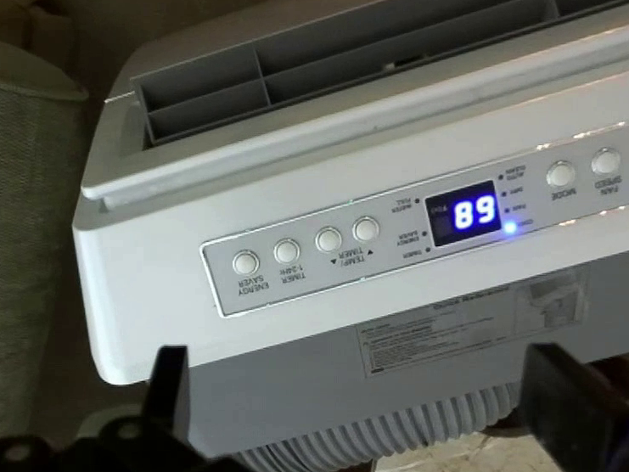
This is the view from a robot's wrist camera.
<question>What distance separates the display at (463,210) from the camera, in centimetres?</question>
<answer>36.7 centimetres</answer>
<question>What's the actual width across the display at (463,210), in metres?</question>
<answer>0.041 metres</answer>
